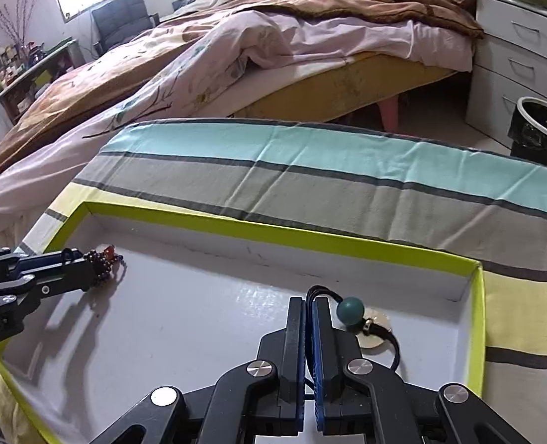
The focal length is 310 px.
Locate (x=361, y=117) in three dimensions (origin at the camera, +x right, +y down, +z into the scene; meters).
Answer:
(0.313, -0.381, 1.032)

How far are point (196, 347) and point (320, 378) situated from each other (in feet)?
0.320

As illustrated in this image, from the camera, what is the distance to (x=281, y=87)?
68.3cm

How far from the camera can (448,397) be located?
57mm

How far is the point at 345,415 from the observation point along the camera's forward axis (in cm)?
6.2

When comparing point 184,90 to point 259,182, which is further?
point 184,90

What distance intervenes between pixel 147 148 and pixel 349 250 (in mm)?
259

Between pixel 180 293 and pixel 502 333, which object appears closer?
pixel 502 333

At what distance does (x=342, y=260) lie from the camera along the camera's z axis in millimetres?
145

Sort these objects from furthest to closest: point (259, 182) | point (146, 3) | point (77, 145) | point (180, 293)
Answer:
point (146, 3) → point (77, 145) → point (259, 182) → point (180, 293)

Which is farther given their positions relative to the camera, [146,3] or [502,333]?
[146,3]

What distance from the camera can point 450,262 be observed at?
0.118 metres

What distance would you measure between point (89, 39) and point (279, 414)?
9.652 feet

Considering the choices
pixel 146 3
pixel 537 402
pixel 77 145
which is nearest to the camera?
pixel 537 402

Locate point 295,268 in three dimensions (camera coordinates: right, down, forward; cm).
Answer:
(1.1, 2.5, 16.3)

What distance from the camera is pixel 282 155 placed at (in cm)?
24.1

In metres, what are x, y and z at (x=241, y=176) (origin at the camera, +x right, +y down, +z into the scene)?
(-0.025, -0.035, 0.237)

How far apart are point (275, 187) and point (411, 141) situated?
0.369ft

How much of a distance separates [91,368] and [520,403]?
0.239 m

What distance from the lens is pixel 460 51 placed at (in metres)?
0.766

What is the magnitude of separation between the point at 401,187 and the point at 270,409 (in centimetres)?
16.8

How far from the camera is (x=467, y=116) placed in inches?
39.14

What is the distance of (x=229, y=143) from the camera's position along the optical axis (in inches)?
10.64
